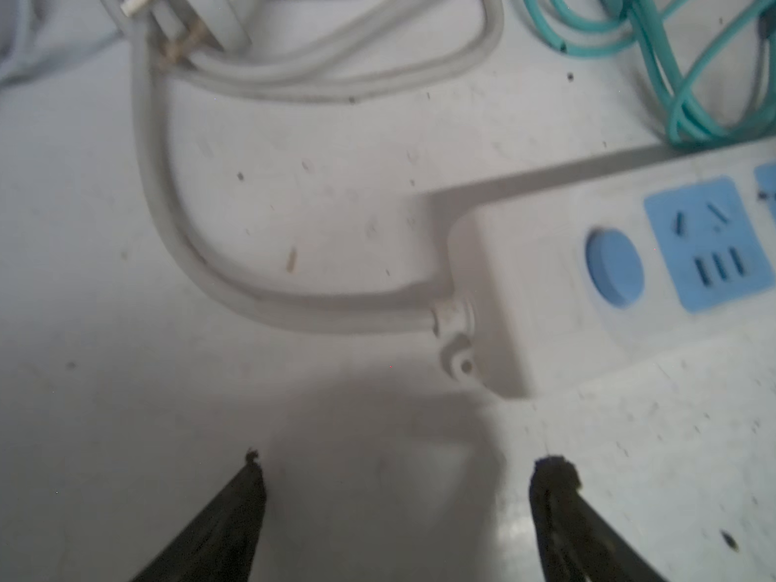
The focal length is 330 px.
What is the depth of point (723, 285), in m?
0.10
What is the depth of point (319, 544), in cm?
9.6
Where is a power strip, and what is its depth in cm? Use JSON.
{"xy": [600, 272], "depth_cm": 8.9}
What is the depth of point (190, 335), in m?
0.10
